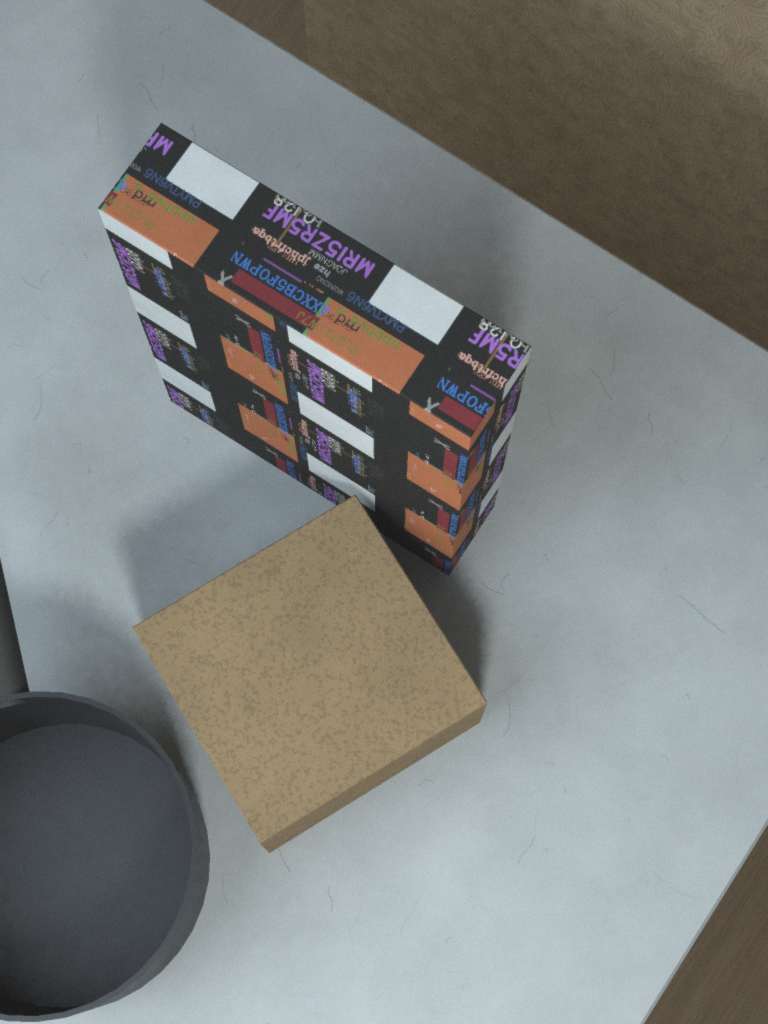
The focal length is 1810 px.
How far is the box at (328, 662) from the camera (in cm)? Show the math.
Physical size ~ 14.2 cm
Endpoints: (199, 740), (425, 605)
Apparent size = sqrt((425 - 199)**2 + (740 - 605)**2) = 263 px
Depth = focal length * physical size / apparent size = 1810 * 14.2 / 263 = 97.7 cm
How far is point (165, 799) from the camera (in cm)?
103.8
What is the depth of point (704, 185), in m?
1.63
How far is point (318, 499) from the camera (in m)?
1.09
